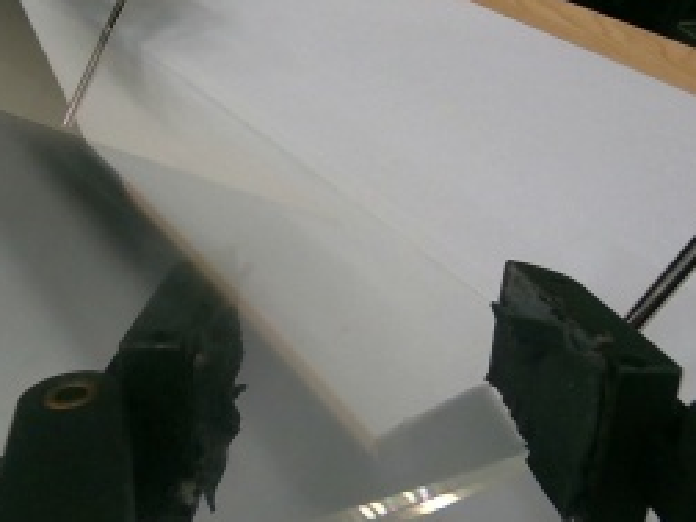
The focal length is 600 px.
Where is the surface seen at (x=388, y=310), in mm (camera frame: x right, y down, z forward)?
(13, 17, 207)

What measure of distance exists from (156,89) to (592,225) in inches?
8.68

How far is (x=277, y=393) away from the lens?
0.182 m

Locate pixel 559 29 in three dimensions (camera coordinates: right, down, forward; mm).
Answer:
(135, -149, 402)

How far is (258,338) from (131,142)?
0.134 meters

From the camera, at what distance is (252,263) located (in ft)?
0.727

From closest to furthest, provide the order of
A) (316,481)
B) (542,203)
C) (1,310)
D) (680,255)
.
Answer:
(316,481) < (1,310) < (680,255) < (542,203)

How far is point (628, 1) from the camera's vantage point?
1662 mm

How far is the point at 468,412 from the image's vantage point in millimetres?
179

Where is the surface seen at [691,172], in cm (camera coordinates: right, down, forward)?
(14.3, -3.7, 26.3)

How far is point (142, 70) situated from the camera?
325mm

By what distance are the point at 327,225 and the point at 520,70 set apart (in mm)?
156

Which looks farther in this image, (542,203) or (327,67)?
(327,67)

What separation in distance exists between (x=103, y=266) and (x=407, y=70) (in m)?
0.191

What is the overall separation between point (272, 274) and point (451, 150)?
10.7 cm

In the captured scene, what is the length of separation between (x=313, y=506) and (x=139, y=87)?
24.2 centimetres

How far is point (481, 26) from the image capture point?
36.1cm

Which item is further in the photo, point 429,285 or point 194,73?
point 194,73

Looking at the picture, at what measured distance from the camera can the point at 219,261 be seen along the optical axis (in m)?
0.222

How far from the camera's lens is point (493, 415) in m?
0.179

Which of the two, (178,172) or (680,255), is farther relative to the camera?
(178,172)

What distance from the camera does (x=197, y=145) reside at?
0.905 feet

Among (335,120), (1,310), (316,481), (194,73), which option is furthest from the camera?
(194,73)
